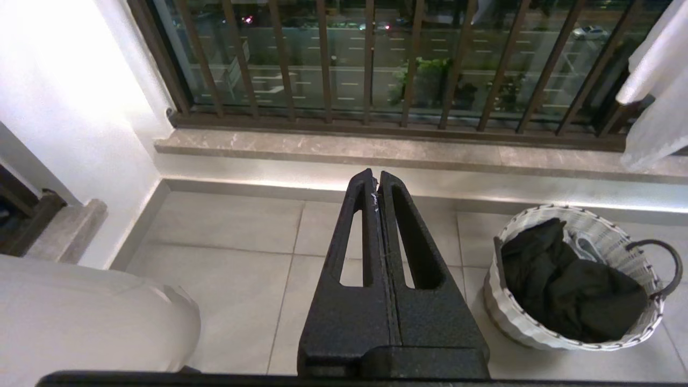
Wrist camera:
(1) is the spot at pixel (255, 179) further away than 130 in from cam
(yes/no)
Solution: No
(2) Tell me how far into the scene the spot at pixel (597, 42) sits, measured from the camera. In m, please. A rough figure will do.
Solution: 0.96 m
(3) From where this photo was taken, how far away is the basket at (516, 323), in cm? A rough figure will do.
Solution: 86 cm
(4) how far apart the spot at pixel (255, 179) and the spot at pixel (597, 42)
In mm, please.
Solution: 1159 mm
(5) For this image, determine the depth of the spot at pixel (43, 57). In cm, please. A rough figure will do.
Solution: 91 cm
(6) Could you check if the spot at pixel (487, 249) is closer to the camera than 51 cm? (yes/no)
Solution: No
